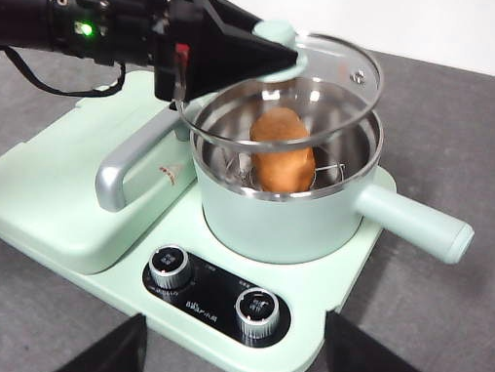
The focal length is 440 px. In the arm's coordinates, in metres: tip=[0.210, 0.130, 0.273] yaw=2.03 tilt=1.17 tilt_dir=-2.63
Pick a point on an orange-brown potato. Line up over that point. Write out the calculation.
Orange-brown potato: pixel (285, 173)
Spot straight below the gripper: below the picture
Error right in the picture ~ 0.029 m
Error up in the picture ~ 0.208 m
Picture right, in the arm's axes = (cos(yaw), sin(yaw)) = (cos(2.03), sin(2.03)) = (-0.443, 0.896)
Picture up, in the arm's axes = (-sin(yaw), cos(yaw)) = (-0.896, -0.443)
Move = error right * picture right + error up * picture up = 0.029 * (-0.443, 0.896) + 0.208 * (-0.896, -0.443) = (-0.199, -0.066) m
Target = tip + move = (0.210, 0.130) + (-0.199, -0.066) = (0.011, 0.064) m
Length of the move = sqrt((-0.199)**2 + (-0.066)**2) = 0.210 m
Lined up before the move (within 0.02 m)? 0.210 >= 0.02, so no
